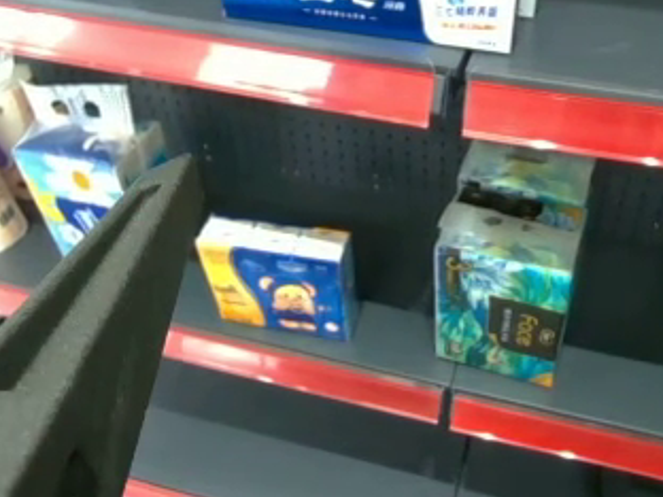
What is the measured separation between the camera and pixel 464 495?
1043 mm

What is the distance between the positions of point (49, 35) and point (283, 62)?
8.11 inches

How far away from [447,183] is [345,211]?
0.478 ft

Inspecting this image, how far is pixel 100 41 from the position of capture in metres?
0.569

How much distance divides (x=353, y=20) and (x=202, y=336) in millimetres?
451

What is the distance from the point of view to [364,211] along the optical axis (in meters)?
0.967

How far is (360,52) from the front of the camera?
499 millimetres

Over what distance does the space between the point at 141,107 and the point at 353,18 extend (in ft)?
1.208

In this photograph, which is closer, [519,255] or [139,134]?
[519,255]

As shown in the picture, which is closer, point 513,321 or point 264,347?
point 513,321

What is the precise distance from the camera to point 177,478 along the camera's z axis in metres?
1.104

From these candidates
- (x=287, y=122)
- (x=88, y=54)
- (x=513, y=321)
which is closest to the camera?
(x=88, y=54)

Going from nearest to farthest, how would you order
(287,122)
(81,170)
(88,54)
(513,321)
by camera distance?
(88,54) → (513,321) → (81,170) → (287,122)

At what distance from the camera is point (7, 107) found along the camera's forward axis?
0.900 meters

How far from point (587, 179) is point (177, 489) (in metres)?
0.759

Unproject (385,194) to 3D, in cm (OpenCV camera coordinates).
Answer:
(8.0, -7.6, 98.2)

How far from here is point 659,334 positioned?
0.789 m

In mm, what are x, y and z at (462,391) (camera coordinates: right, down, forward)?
(144, 155, 754)

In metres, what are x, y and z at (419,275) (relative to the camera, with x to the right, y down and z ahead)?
(0.116, 0.034, 0.884)

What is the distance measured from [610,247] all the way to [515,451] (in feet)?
1.243

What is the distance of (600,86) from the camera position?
0.445m

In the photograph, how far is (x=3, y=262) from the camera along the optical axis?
3.129 feet

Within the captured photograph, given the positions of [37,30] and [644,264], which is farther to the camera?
[644,264]
